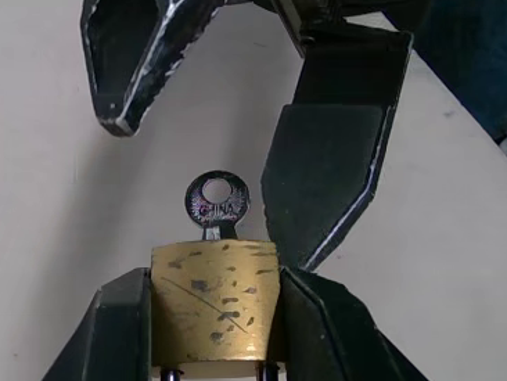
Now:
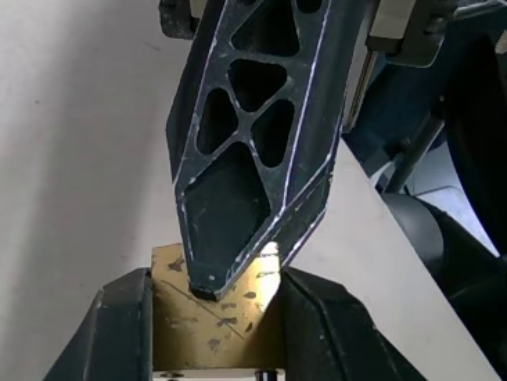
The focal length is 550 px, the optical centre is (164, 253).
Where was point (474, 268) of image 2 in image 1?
out of view
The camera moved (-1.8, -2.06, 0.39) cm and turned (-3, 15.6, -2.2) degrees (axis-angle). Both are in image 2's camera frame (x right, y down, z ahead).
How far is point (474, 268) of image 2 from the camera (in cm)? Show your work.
Same point in image 1: out of view, so can't triangulate
Estimated depth: about 38.5 cm
